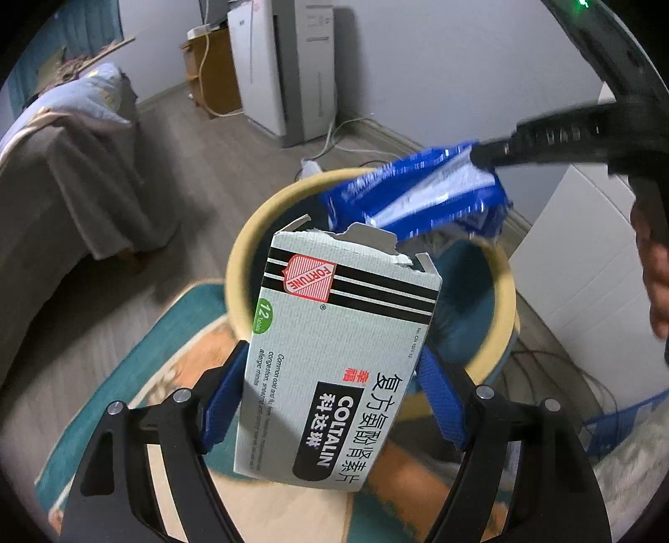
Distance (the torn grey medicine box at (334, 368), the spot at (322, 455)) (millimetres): 46
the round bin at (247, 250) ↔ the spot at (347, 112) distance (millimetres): 865
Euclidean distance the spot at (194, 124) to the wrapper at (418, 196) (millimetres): 1426
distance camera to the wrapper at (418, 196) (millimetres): 176
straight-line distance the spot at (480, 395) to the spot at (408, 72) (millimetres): 779
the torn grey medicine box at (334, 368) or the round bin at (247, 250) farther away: round bin
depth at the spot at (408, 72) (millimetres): 530
